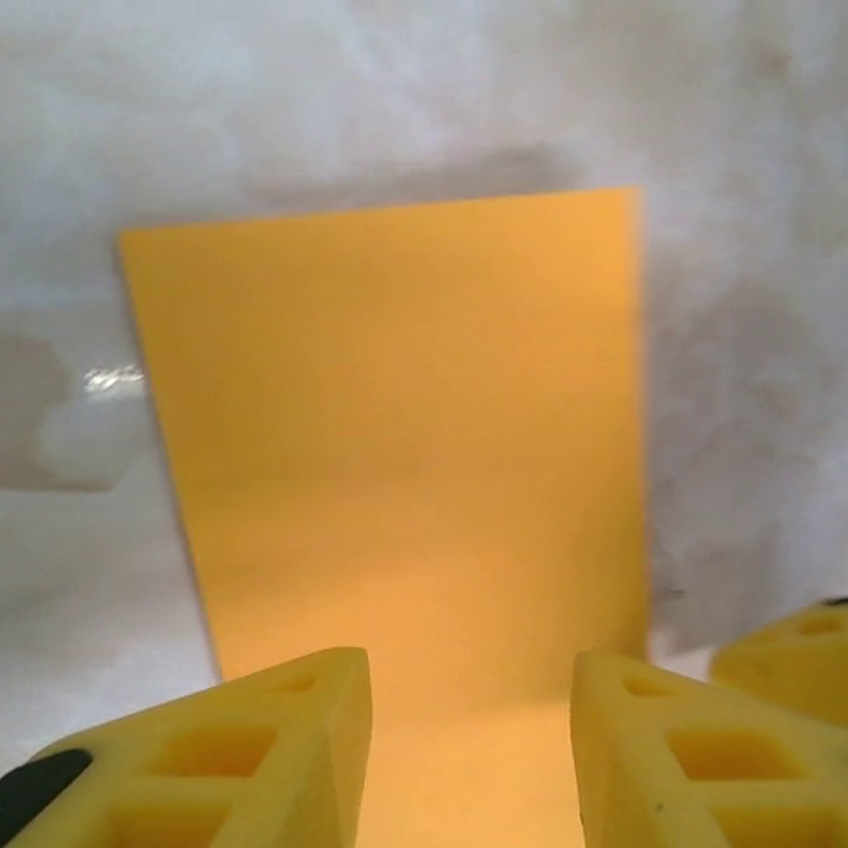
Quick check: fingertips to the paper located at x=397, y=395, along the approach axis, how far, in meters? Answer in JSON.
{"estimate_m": 0.053}
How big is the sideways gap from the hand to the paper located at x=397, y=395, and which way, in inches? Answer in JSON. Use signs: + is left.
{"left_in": 0.6}
